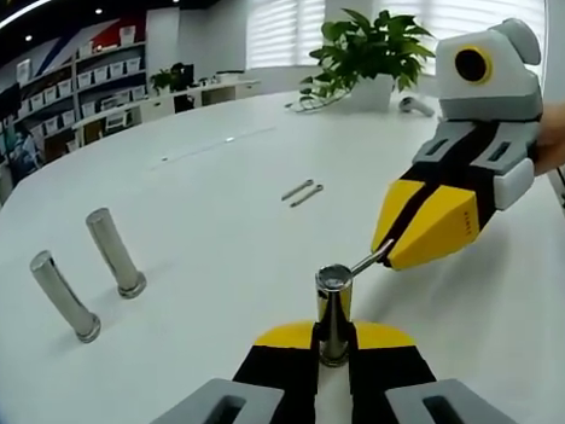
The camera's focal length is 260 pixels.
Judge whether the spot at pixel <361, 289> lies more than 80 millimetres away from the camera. Yes.
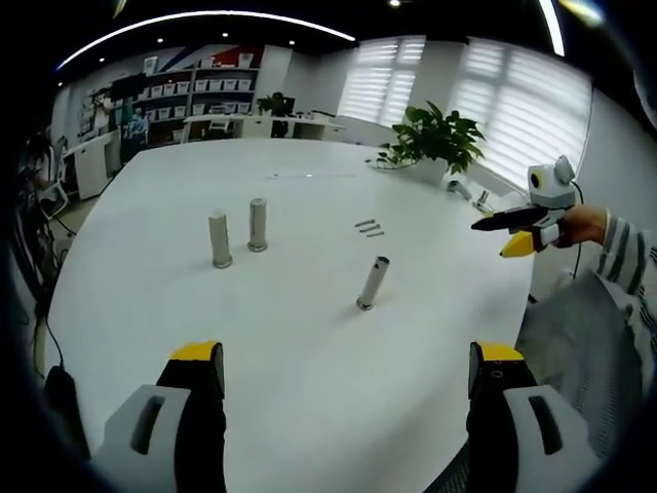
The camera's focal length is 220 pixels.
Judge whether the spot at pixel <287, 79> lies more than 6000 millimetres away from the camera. No.
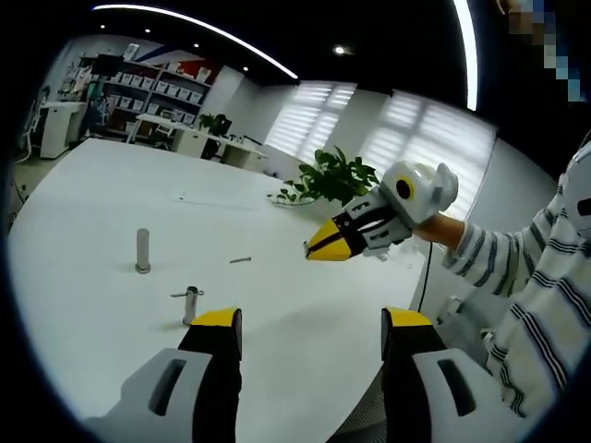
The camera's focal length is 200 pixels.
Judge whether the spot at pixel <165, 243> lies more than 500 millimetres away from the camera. No.
